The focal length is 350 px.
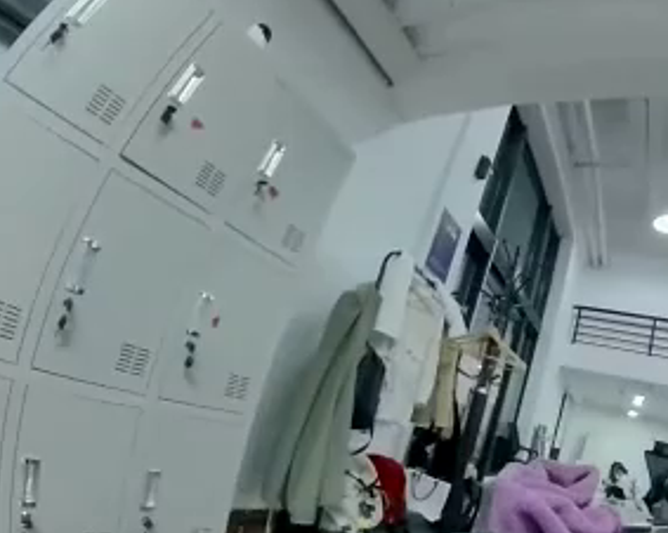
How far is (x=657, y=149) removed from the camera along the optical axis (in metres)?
3.180

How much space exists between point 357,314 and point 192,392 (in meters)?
0.831

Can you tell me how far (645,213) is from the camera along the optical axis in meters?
3.962

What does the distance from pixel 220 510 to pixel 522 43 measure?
2200mm

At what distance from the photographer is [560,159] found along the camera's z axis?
3.883 metres

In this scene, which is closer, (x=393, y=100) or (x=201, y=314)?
(x=201, y=314)

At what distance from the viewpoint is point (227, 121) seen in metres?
0.944

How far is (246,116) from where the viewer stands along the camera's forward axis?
975mm

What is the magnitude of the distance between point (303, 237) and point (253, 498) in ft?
3.920

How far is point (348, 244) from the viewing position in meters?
1.864

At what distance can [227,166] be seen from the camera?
0.959m

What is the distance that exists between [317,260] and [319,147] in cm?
67.9

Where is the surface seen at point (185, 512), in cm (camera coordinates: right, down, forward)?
(-46.3, 63.5, 87.6)

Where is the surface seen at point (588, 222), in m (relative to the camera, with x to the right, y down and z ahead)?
(3.806, -0.895, 4.682)

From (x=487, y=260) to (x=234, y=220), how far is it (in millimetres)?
2874

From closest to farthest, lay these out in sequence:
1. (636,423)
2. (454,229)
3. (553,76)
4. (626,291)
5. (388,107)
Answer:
(553,76) → (388,107) → (454,229) → (636,423) → (626,291)

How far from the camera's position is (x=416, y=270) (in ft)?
6.187

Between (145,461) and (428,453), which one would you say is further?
(428,453)

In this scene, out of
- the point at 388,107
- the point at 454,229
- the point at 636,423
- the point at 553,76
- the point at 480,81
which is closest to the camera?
the point at 553,76

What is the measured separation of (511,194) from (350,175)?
2.531 m

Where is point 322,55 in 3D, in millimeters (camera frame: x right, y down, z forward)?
(-101, -959, 1661)

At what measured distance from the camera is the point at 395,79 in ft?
6.406

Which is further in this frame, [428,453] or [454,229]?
[454,229]
